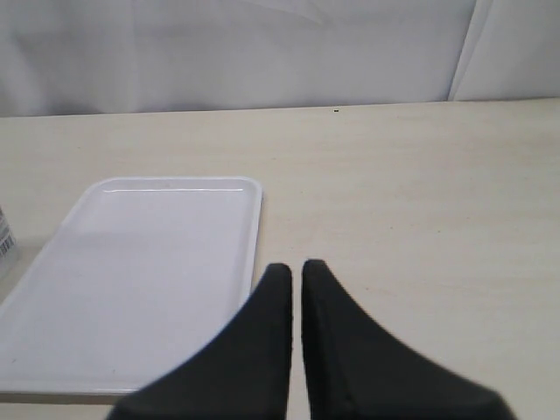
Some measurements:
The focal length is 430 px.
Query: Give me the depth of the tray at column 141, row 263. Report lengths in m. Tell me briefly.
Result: 0.40m from the camera.
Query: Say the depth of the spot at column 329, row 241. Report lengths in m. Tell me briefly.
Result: The spot at column 329, row 241 sits about 0.42m away.
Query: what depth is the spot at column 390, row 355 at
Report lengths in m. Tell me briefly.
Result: About 0.07m.
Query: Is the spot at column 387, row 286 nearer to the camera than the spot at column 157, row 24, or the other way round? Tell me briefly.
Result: Closer: the spot at column 387, row 286
